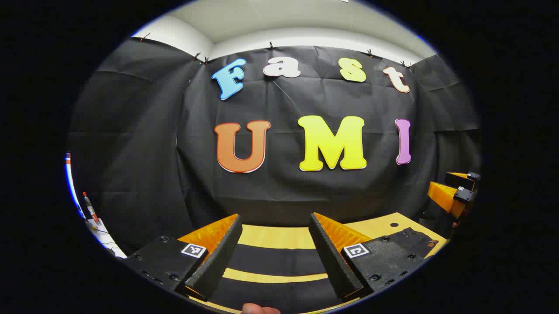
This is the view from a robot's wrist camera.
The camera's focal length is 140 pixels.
The depth of the pale wooden tabletop seen at column 279, row 237 is 0.527 metres.
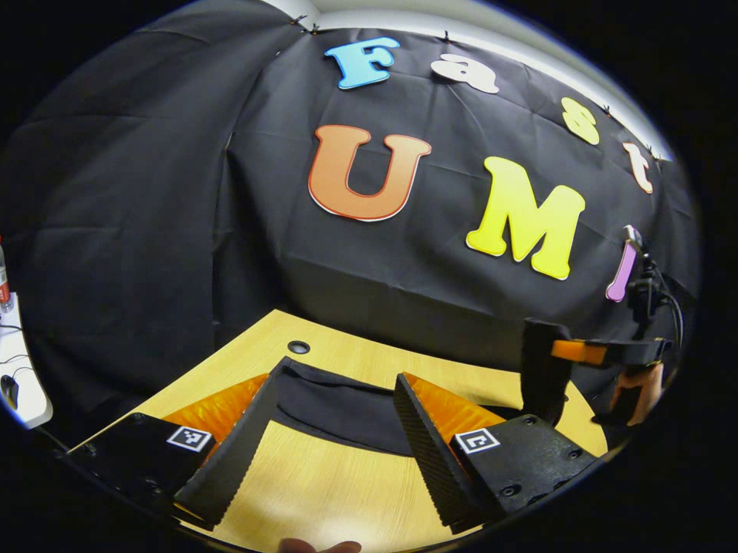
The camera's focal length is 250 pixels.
The depth of the hanging waist cloth seen at column 337, row 409 is 0.362 metres.
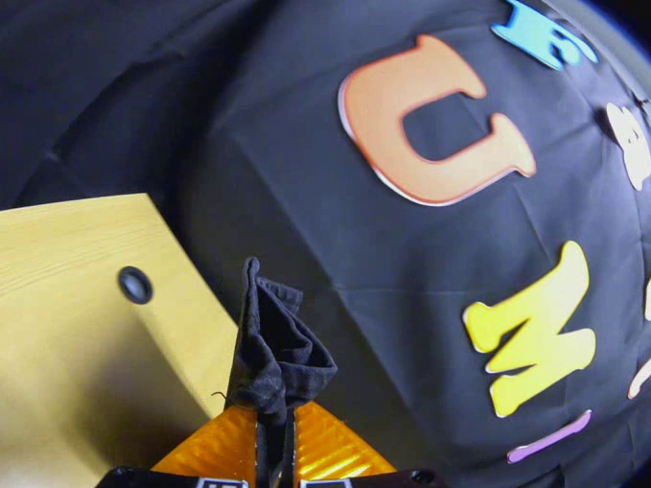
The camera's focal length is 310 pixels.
The depth of point column 515, row 153 is 0.433 metres.
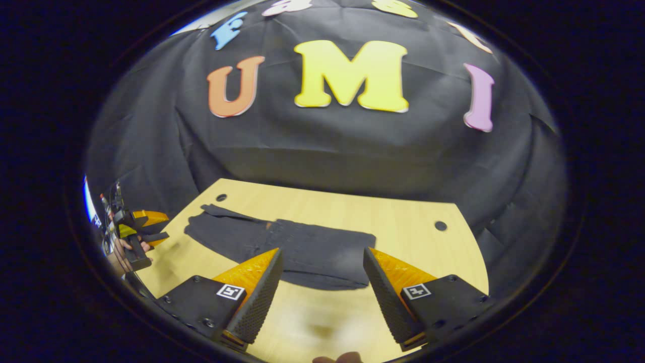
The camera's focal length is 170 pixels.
The depth of the dark jeans seen at column 314, row 247 is 0.369 metres.
